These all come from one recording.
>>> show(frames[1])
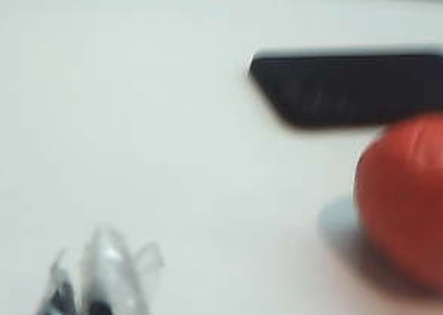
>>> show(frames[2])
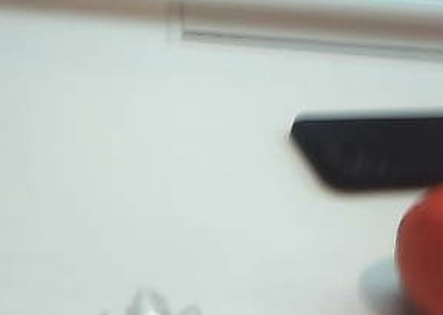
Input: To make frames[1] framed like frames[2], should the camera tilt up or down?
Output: up
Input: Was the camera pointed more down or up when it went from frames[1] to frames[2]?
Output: up
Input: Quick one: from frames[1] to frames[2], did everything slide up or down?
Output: down
